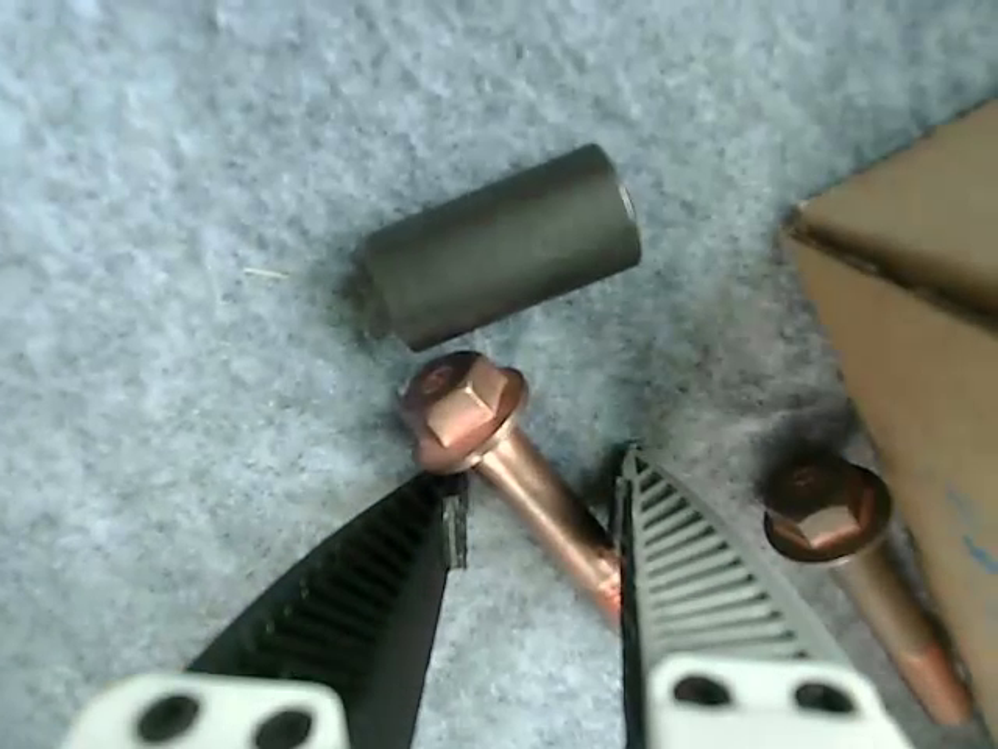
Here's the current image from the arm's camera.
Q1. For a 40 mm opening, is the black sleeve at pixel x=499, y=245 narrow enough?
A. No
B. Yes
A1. B

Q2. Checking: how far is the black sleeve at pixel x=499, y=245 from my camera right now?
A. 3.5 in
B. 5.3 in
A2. A

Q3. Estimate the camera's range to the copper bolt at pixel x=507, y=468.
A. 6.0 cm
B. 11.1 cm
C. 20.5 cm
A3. B

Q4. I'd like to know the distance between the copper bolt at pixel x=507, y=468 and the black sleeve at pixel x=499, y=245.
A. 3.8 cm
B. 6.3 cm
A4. A

